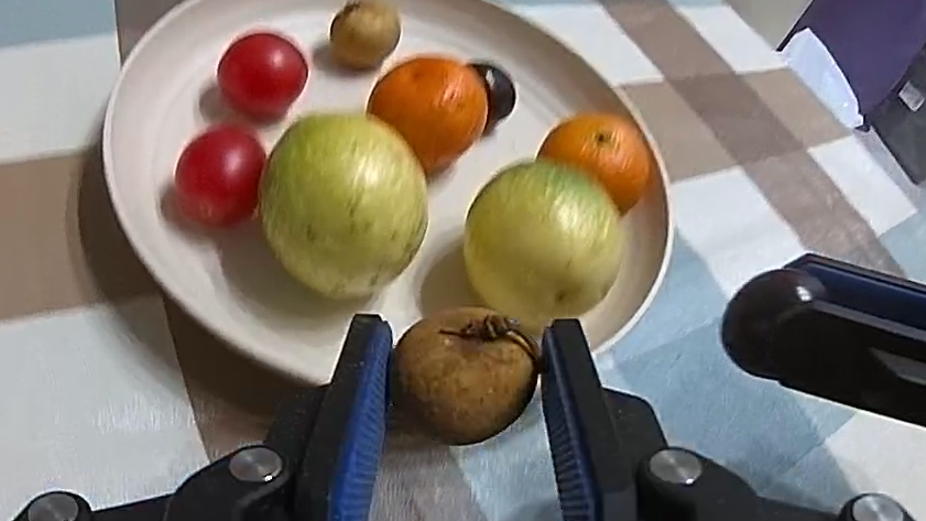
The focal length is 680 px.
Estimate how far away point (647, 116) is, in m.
0.38
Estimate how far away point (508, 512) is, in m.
0.20
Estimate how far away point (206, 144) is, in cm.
23.1
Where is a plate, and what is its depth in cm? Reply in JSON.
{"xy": [132, 87], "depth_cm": 24.6}
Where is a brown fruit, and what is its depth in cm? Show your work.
Position in the image: (466, 376)
Endpoints: (467, 306), (467, 444)
Size in pixels = 444 - 306 = 138 px
Actual size ≈ 2.9 cm
Depth = focal length · actual size / size in pixels = 680 · 2.9 / 138 = 14.3 cm
